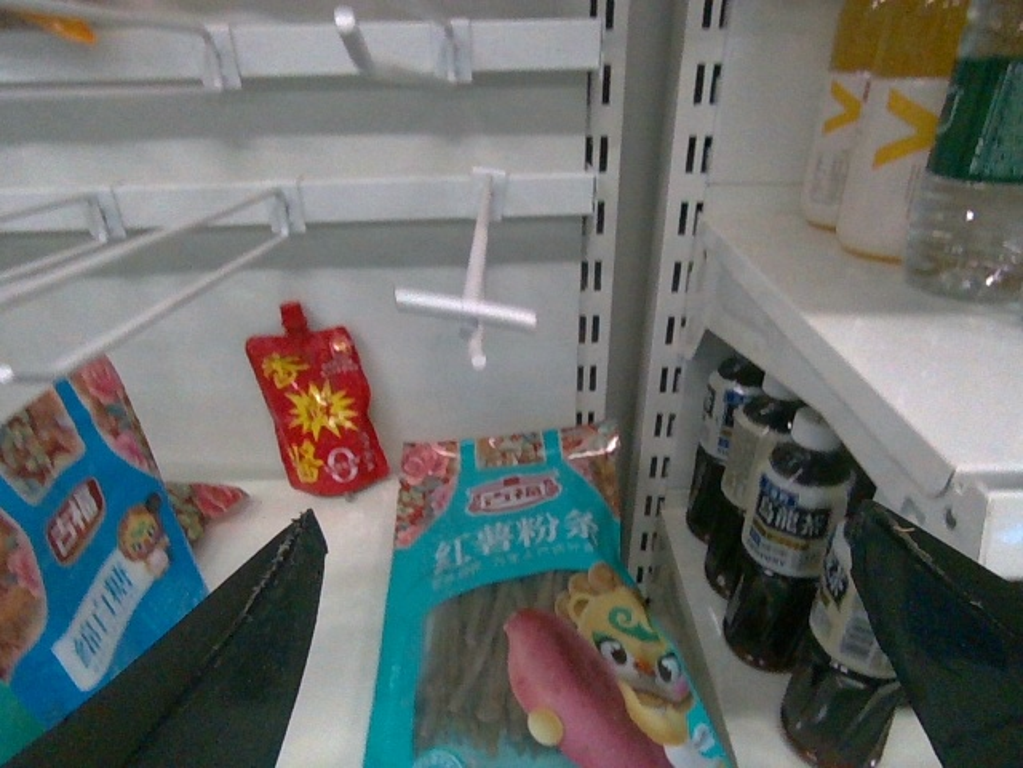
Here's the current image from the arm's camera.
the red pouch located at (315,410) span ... 7 inches
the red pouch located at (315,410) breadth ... 3 inches
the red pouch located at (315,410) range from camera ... 22 inches
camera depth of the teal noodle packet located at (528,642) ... 15 inches
